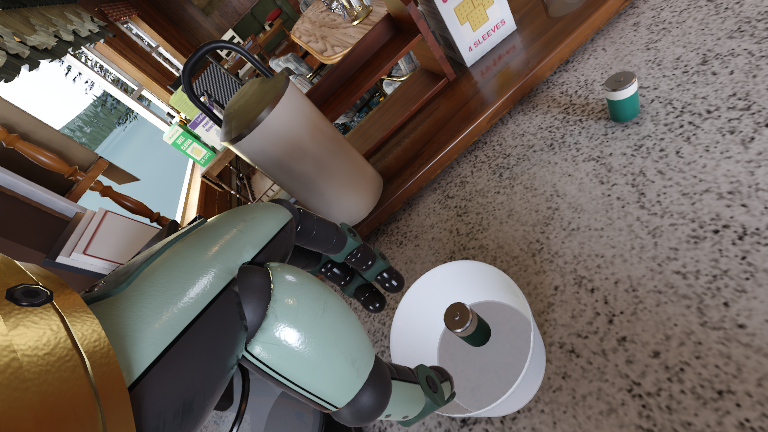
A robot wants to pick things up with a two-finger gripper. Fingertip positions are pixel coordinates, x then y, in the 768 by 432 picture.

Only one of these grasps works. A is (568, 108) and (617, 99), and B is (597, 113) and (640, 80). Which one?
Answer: B

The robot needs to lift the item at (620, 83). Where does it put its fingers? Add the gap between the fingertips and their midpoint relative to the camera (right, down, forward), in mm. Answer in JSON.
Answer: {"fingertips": [[597, 105], [649, 91]], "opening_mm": 54, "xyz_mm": [302, -149, 424]}

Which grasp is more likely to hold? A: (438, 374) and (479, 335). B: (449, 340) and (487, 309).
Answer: B

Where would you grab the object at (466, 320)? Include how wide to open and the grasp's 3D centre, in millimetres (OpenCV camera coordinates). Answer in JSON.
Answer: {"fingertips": [[453, 345], [482, 306]], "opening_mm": 54, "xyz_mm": [94, 123, 375]}

